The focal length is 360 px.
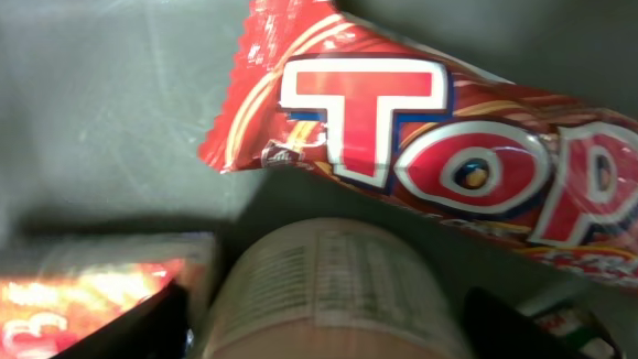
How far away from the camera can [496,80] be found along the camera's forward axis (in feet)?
0.276

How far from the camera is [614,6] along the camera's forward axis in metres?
0.087

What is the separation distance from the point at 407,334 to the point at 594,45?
3.41 inches

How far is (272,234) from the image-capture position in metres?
0.105

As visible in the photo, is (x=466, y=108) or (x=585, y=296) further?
(x=585, y=296)

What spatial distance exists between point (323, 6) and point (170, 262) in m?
0.073

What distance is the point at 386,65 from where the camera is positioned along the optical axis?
69 mm

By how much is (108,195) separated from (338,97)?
0.252 feet

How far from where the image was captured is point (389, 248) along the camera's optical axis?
96 millimetres

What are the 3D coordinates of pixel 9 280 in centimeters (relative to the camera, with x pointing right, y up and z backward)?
(-7.1, -2.3, -8.2)

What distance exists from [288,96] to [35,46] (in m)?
0.072

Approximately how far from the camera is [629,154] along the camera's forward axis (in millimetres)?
81

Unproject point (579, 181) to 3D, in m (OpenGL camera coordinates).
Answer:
(0.058, 0.000, -0.078)

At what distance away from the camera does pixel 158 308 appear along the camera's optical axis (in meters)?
0.082

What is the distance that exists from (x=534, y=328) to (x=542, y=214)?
0.026 m

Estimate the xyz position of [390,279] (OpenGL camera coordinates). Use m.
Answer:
(0.016, -0.022, -0.079)

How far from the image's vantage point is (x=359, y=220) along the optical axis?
10.6cm

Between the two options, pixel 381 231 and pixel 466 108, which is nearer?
pixel 466 108

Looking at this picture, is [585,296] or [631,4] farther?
[585,296]

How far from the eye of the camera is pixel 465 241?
0.107 metres
